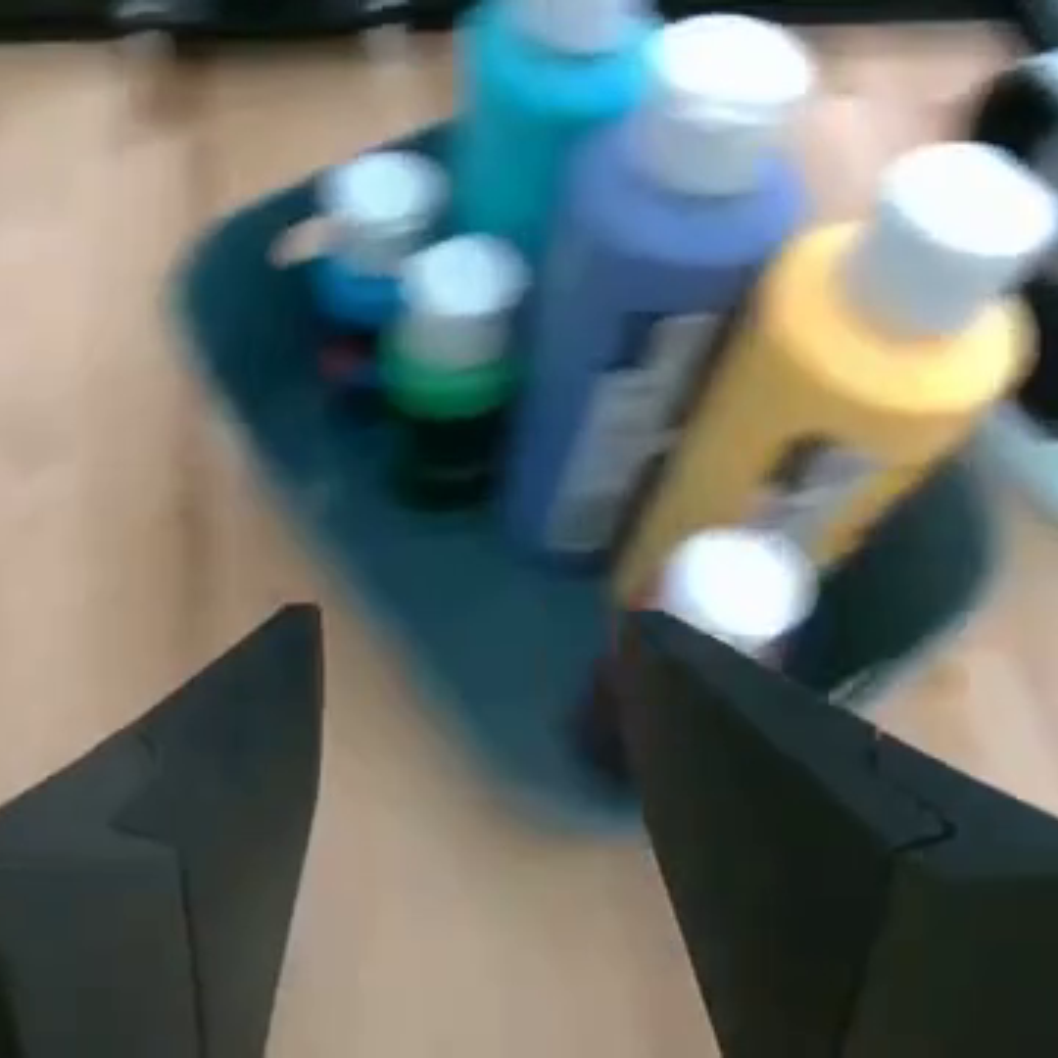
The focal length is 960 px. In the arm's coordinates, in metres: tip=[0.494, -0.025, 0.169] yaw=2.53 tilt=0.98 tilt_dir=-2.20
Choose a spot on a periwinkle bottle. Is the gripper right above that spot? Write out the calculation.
Periwinkle bottle: at (683, 204)
Spot straight below the gripper: (421, 986)
Error right in the image ≈ 0.048 m
Error up in the image ≈ 0.117 m
Image right, in the arm's axes = (cos(yaw), sin(yaw)) = (cos(2.53), sin(2.53)) = (-0.819, 0.574)
Image up, in the arm's axes = (-sin(yaw), cos(yaw)) = (-0.574, -0.819)
Move = error right × image right + error up × image up = 0.048 × (-0.819, 0.574) + 0.117 × (-0.574, -0.819) = (-0.106, -0.068) m
Target = tip + move = (0.494, -0.025) + (-0.106, -0.068) = (0.388, -0.093) m
Distance to move = √((-0.106)² + (-0.068)²) = 0.126 m
Lined up (within 0.02 m)? 0.126 ≥ 0.02, so no
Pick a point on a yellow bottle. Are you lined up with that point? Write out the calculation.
Yellow bottle: at (871, 357)
Spot straight below the gripper: (421, 986)
Error right in the image ≈ 0.079 m
Error up in the image ≈ 0.082 m
Image right, in the arm's axes = (cos(yaw), sin(yaw)) = (cos(2.53), sin(2.53)) = (-0.819, 0.574)
Image up, in the arm's axes = (-sin(yaw), cos(yaw)) = (-0.574, -0.819)
Move = error right × image right + error up × image up = 0.079 × (-0.819, 0.574) + 0.082 × (-0.574, -0.819) = (-0.112, -0.022) m
Target = tip + move = (0.494, -0.025) + (-0.112, -0.022) = (0.382, -0.047) m
Distance to move = √((-0.112)² + (-0.022)²) = 0.114 m
Lined up (within 0.02 m)? 0.114 ≥ 0.02, so no
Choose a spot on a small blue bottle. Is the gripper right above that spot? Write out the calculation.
Small blue bottle: at (553, 54)
Spot straight below the gripper: (421, 986)
Error right in the image ≈ 0.025 m
Error up in the image ≈ 0.164 m
Image right, in the arm's axes = (cos(yaw), sin(yaw)) = (cos(2.53), sin(2.53)) = (-0.819, 0.574)
Image up, in the arm's axes = (-sin(yaw), cos(yaw)) = (-0.574, -0.819)
Move = error right × image right + error up × image up = 0.025 × (-0.819, 0.574) + 0.164 × (-0.574, -0.819) = (-0.115, -0.120) m
Target = tip + move = (0.494, -0.025) + (-0.115, -0.120) = (0.379, -0.145) m
Distance to move = √((-0.115)² + (-0.120)²) = 0.166 m
Lined up (within 0.02 m)? 0.166 ≥ 0.02, so no
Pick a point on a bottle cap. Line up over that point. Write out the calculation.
Bottle cap: at (965, 224)
Spot straight below the gripper: (421, 986)
Error right in the image ≈ 0.084 m
Error up in the image ≈ 0.086 m
Image right, in the arm's axes = (cos(yaw), sin(yaw)) = (cos(2.53), sin(2.53)) = (-0.819, 0.574)
Image up, in the arm's axes = (-sin(yaw), cos(yaw)) = (-0.574, -0.819)
Move = error right × image right + error up × image up = 0.084 × (-0.819, 0.574) + 0.086 × (-0.574, -0.819) = (-0.118, -0.022) m
Target = tip + move = (0.494, -0.025) + (-0.118, -0.022) = (0.376, -0.047) m
Distance to move = √((-0.118)² + (-0.022)²) = 0.120 m
Already lined up (within 0.02 m)? 0.120 ≥ 0.02, so no
